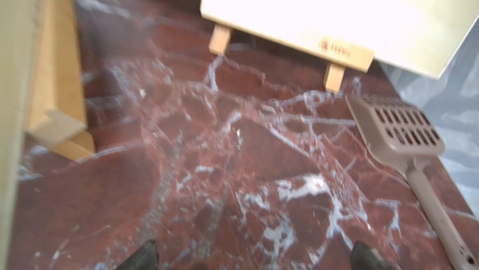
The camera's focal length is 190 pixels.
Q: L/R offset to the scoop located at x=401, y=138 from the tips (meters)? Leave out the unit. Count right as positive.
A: 0.158
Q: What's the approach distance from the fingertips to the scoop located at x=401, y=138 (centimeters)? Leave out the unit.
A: 12.4
